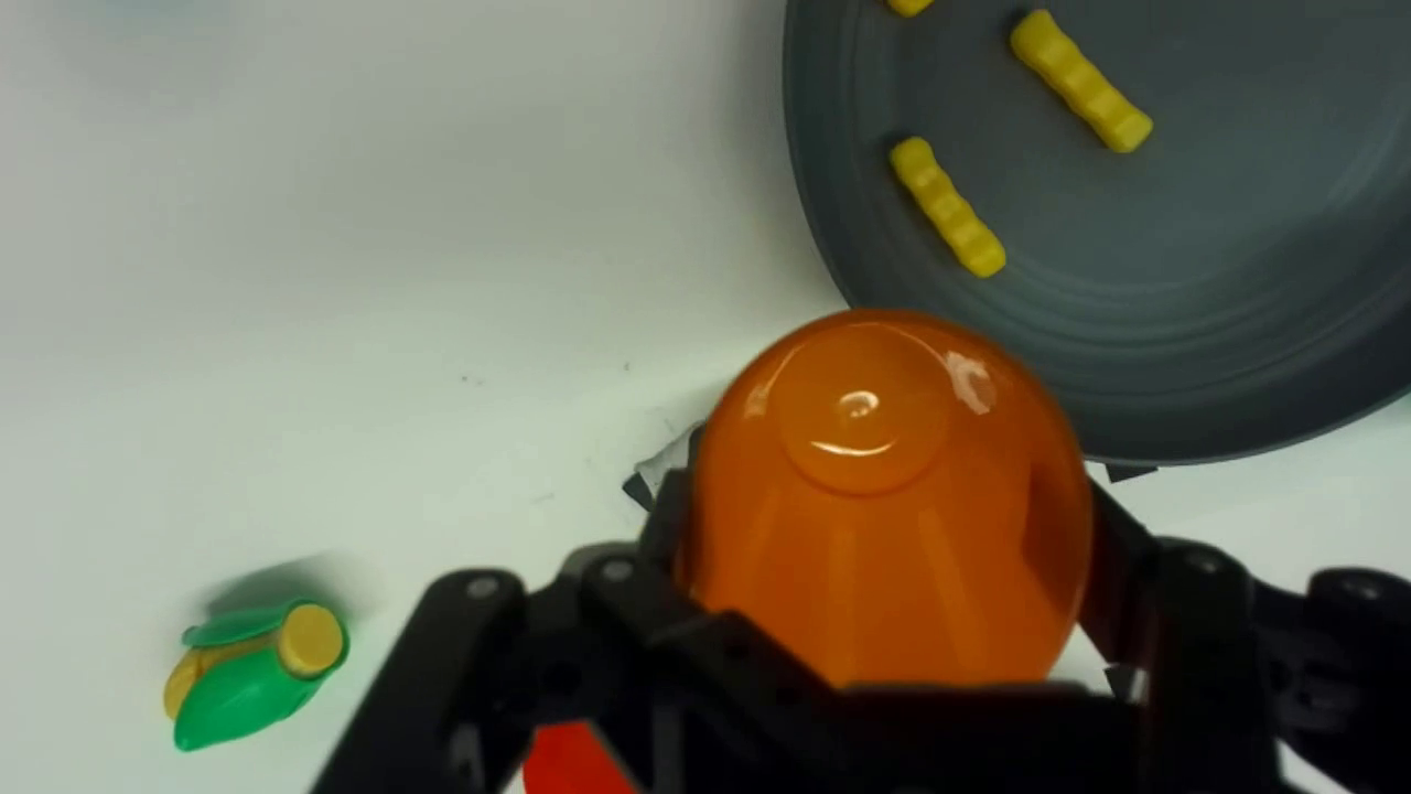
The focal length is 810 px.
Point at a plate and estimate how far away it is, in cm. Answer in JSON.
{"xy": [1236, 264], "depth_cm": 28.1}
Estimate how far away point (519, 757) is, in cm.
11.3
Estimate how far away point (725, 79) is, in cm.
26.8
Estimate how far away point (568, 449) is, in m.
0.313
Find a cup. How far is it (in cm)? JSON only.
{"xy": [881, 529], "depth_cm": 15.3}
